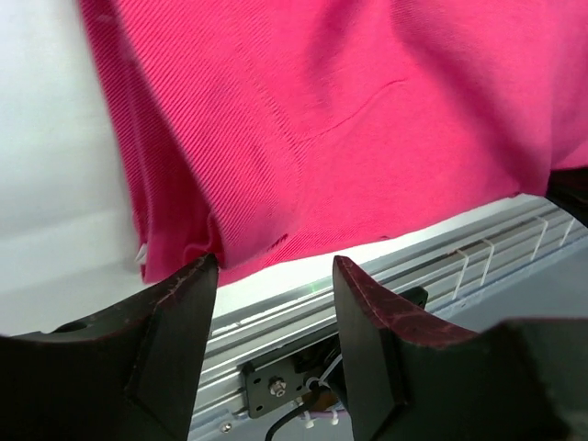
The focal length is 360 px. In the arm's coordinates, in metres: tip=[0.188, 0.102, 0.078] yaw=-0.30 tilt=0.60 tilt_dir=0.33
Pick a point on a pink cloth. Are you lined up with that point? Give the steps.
Pink cloth: pixel (387, 87)
Where the gripper would land, going straight down: (252, 237)
Error right in the picture ≈ 0.094 m
Error up in the picture ≈ 0.053 m
Picture right, in the arm's axes = (cos(yaw), sin(yaw)) = (cos(-0.30), sin(-0.30)) = (0.955, -0.296)
Picture up, in the arm's axes = (-sin(yaw), cos(yaw)) = (0.296, 0.955)
Move = error right × picture right + error up × picture up = 0.094 × (0.955, -0.296) + 0.053 × (0.296, 0.955) = (0.105, 0.023) m
New position = tip + move = (0.188, 0.102) + (0.105, 0.023) = (0.293, 0.125) m
Distance to move = √(0.105² + 0.023²) = 0.107 m
Lined up (within 0.02 m)? 0.107 ≥ 0.02, so no
